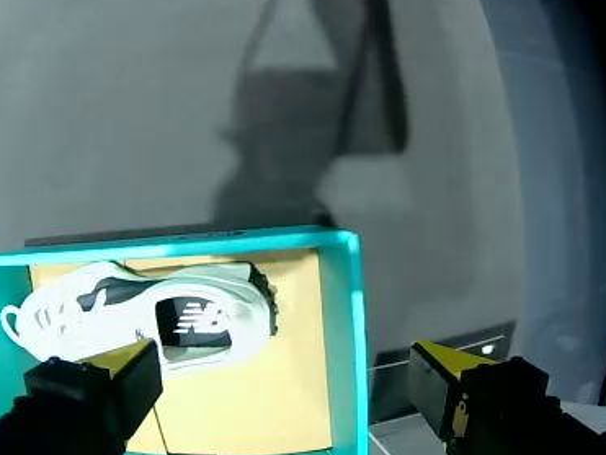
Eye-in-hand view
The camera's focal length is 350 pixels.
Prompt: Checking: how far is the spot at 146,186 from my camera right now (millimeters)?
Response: Its depth is about 350 mm.

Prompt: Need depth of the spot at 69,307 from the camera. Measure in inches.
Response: About 10.6 in from the camera.

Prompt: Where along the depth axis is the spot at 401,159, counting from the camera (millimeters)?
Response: Roughly 381 mm from the viewpoint.

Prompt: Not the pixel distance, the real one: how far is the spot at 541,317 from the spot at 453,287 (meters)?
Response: They're about 1.367 m apart.

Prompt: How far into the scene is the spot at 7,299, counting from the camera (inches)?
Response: Somewhere near 10.8 in.

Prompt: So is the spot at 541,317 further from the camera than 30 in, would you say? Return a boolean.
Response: true

